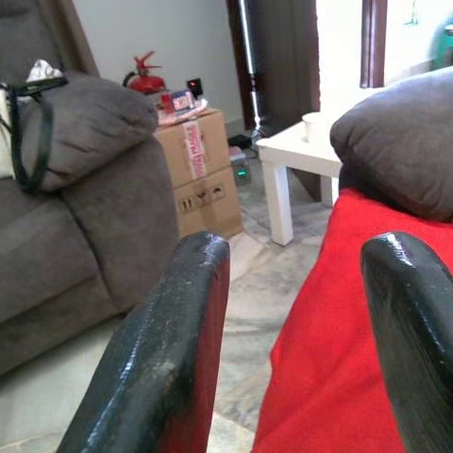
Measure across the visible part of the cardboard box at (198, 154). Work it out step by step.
Real size ≈ 16.2 cm
Endpoints: (186, 122), (207, 175)
Size in pixels = √((207 − 186)² + (175 − 122)²) = 57 px
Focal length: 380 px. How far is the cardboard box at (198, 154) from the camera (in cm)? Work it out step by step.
Depth = focal length × real size / size in pixels = 380 × 16.2 / 57 = 108.0 cm
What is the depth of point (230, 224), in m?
1.235
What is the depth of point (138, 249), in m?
0.881
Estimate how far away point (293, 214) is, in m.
1.333
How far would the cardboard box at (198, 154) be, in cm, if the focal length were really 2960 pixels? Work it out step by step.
Depth = focal length × real size / size in pixels = 2960 × 16.2 / 57 = 841.3 cm
